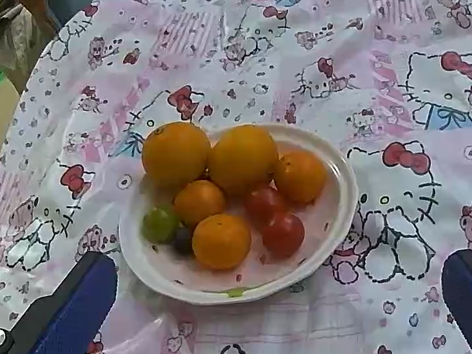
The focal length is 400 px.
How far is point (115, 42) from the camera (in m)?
0.563
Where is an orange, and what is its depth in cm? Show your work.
Pixel: (242, 159)
Edges: (209, 176), (274, 140)
Size in pixels = sqrt((274 - 209)**2 + (176 - 140)**2) = 74 px
True size ~ 6.2 cm
Depth = focal length * true size / size in pixels = 400 * 6.2 / 74 = 33.5 cm
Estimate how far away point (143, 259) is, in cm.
28.6
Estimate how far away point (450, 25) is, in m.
0.454
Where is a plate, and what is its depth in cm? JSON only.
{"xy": [334, 222], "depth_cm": 29.1}
